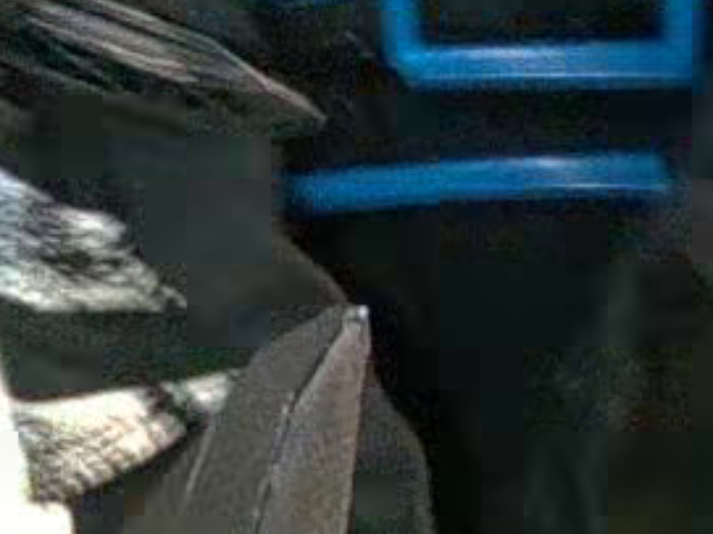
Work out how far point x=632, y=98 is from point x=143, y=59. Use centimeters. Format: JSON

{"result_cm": 11.4}

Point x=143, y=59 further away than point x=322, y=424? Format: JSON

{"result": true}

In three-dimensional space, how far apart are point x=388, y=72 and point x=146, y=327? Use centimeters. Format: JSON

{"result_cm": 8.8}

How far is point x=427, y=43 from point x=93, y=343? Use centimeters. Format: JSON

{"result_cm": 11.4}

